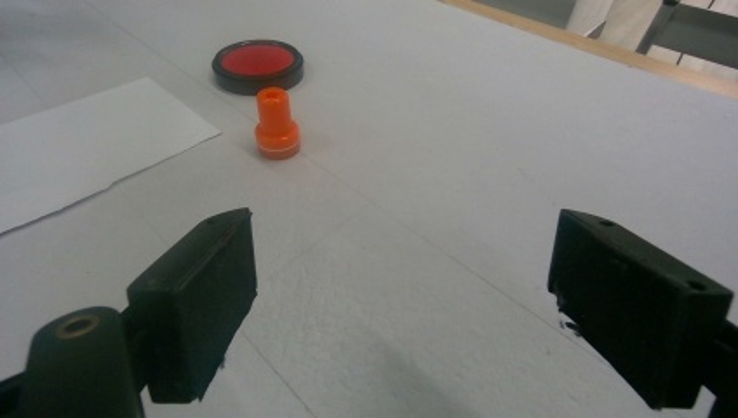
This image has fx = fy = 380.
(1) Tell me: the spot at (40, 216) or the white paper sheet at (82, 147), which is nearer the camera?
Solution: the spot at (40, 216)
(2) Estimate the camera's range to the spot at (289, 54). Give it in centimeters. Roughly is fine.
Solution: around 30 cm
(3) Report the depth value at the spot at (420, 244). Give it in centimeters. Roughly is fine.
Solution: around 19 cm
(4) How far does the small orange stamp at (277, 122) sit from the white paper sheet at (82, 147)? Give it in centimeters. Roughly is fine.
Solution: around 12 cm
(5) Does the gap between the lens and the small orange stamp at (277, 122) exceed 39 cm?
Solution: no
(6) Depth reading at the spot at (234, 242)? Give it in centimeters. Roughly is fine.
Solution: around 8 cm
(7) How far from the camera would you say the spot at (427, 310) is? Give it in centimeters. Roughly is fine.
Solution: around 16 cm
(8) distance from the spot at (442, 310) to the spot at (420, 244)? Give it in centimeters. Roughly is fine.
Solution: around 4 cm
